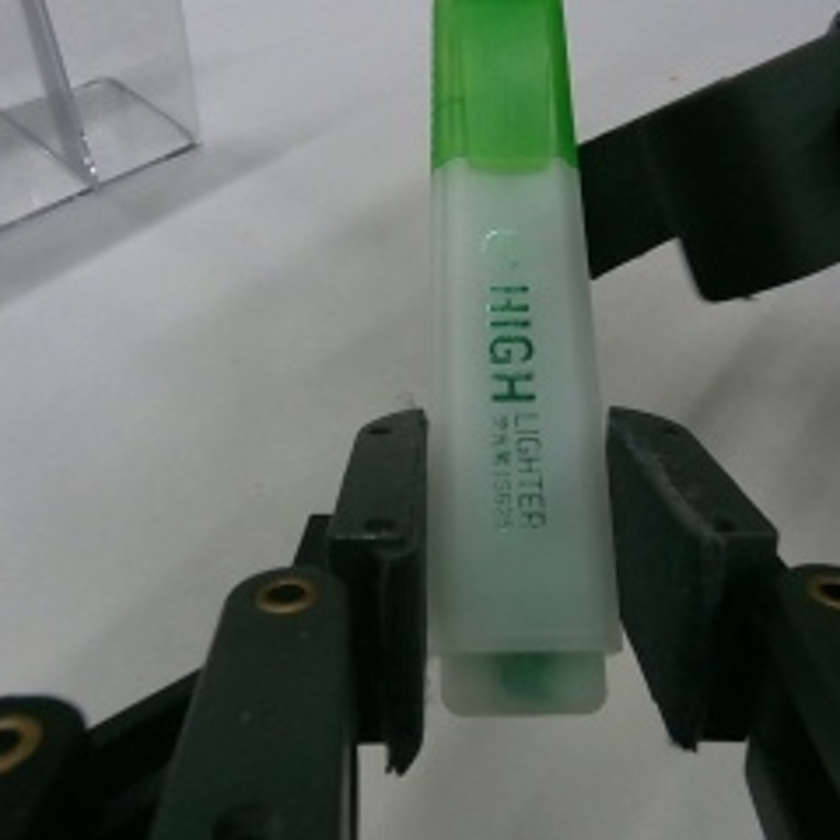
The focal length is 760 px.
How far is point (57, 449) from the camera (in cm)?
18.1
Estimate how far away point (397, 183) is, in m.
0.261
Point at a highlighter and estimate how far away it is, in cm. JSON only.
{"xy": [523, 624], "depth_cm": 7.9}
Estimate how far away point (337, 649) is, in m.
0.062
